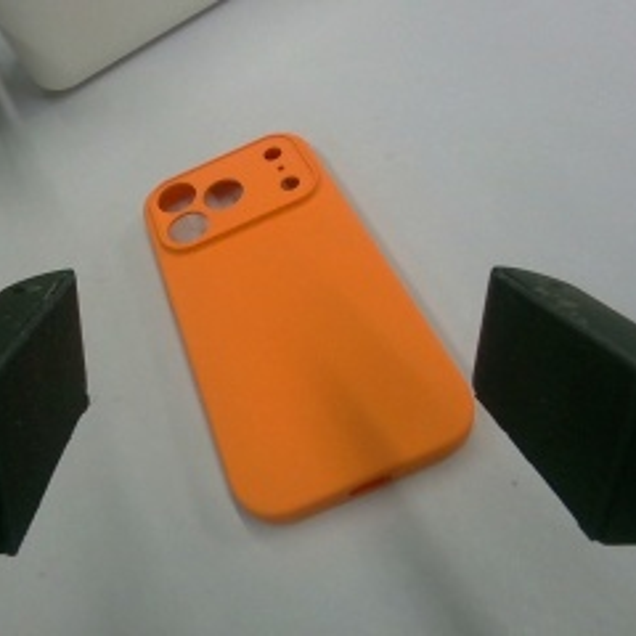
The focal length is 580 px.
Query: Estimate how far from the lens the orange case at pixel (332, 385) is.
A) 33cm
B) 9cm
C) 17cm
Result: C
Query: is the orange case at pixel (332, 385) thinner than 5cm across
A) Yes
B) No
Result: B
